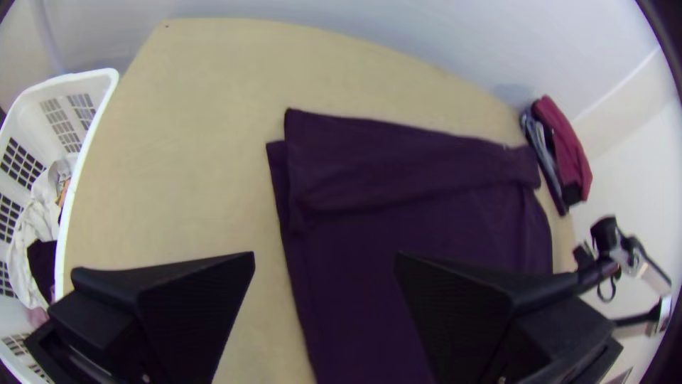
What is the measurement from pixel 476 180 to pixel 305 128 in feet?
0.945

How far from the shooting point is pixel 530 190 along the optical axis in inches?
16.22

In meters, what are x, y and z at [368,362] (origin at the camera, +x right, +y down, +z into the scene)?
(0.048, 0.179, 0.219)

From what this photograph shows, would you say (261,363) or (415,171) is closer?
(261,363)

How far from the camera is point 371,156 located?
30.7 centimetres

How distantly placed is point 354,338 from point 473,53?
2.198ft

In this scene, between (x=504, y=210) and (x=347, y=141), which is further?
(x=504, y=210)

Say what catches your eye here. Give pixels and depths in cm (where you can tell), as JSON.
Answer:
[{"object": "t-shirt", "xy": [425, 163], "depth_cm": 33.0}, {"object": "white basket", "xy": [106, 93]}]

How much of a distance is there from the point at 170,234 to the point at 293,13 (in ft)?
1.496

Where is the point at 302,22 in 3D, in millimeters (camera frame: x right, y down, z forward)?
(-43, -361, 413)

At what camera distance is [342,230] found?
0.855 ft

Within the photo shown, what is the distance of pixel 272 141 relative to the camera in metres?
0.278

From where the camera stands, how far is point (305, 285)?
0.763ft

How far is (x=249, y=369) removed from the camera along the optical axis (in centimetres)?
18.7

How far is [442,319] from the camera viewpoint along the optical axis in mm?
67

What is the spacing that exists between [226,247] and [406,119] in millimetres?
314

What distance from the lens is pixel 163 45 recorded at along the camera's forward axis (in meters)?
0.286

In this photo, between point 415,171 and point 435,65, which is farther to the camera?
point 435,65
